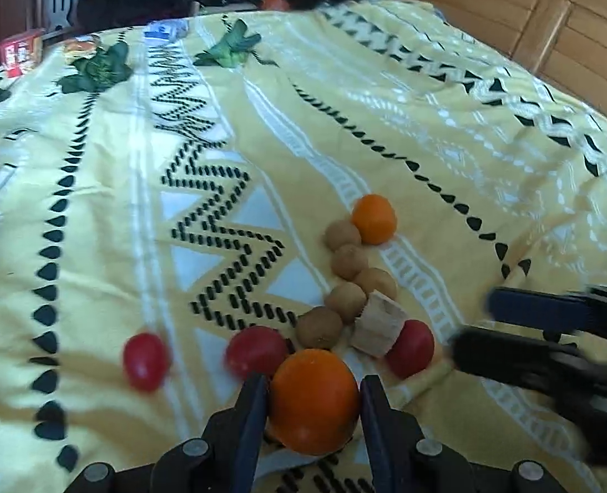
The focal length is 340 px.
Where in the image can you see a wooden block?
(377, 325)

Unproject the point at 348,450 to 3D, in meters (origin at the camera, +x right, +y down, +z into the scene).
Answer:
(0.020, 0.094, 0.137)

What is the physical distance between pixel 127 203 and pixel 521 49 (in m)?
1.075

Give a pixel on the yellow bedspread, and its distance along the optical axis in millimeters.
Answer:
[96, 206], 237 millimeters

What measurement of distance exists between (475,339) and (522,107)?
55.5 cm

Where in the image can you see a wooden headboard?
(596, 56)

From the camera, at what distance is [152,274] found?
0.648 ft

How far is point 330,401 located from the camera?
0.338ft

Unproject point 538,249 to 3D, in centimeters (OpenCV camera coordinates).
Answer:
(20.6, -0.5, 25.0)

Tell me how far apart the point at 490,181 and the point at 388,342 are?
277mm

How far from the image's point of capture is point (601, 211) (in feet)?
1.015

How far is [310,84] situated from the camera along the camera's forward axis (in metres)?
0.487

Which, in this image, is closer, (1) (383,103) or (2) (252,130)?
(2) (252,130)

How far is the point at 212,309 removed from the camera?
18.5 centimetres

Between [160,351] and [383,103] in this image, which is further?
[383,103]

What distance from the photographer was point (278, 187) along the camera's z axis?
0.269m

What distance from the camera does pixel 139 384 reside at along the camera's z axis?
0.458 ft

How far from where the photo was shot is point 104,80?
1.436ft

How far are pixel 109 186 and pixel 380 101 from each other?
38.3 cm

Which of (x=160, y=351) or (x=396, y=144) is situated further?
(x=396, y=144)
